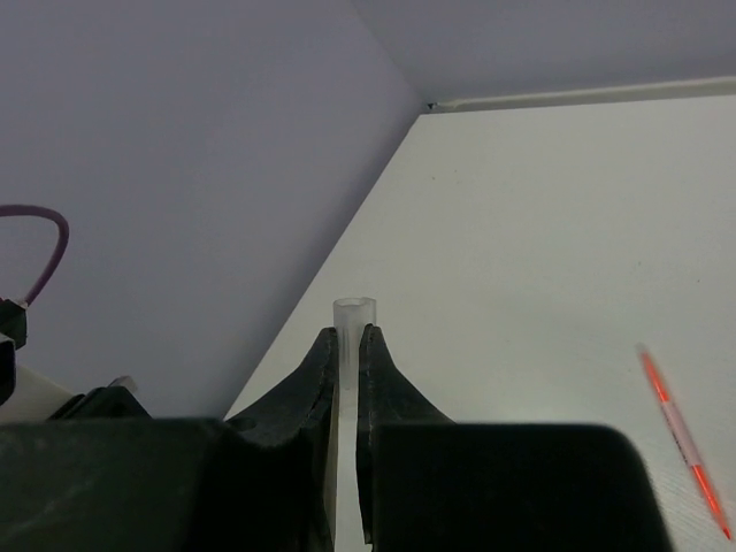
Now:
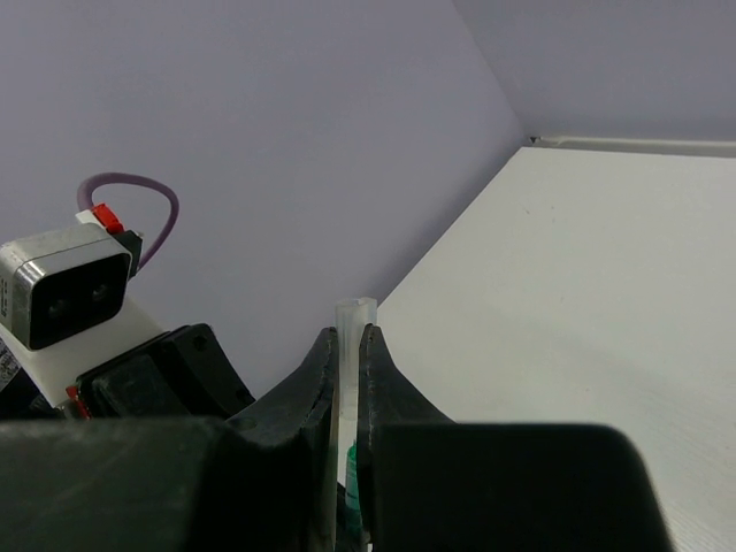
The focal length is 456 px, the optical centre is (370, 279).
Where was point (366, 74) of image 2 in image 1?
[249, 60]
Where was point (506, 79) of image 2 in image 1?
[394, 50]
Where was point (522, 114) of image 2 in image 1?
[415, 83]
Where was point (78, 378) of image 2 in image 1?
moved
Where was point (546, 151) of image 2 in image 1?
[444, 116]
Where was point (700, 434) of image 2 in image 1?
[612, 362]
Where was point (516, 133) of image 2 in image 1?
[414, 102]
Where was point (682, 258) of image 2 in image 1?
[577, 202]
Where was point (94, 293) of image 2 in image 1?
moved
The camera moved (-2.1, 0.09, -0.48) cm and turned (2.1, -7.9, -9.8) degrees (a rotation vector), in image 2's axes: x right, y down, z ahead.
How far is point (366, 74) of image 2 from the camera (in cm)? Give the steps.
Same point in image 1: (249, 60)
Lens distortion: small
Corrected for the turn = (249, 60) rotated by (-2.1, 7.9, 9.8) degrees = (351, 73)
Parallax in x = 351 - 366 = -15 px
Pixels from centre = 351 - 370 = -19 px
Depth = (focal length * move right - pixels from centre * move ahead) / parallax = (456 * (-2.1) - (-19) * (-0.48)) / (-15) = (-957.6 - 9.12) / (-15) = -966.72 / (-15) = 64.4 cm
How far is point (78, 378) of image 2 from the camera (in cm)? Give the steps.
Same point in image 1: it moved, so can't triangulate
Depth by eye: about 18.2 cm
